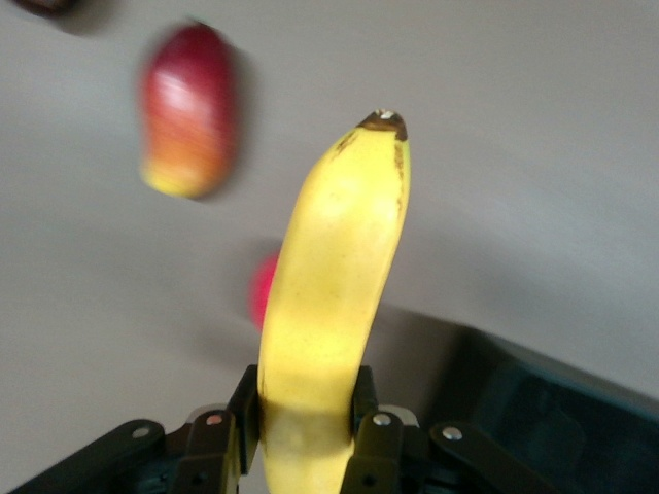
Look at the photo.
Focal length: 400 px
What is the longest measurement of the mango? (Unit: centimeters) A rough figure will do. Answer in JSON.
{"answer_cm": 12}
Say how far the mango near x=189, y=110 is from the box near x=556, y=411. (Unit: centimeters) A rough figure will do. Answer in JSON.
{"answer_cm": 39}
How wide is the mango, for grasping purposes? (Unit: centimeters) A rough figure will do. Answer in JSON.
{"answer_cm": 7}
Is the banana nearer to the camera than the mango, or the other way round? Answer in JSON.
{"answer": "banana"}
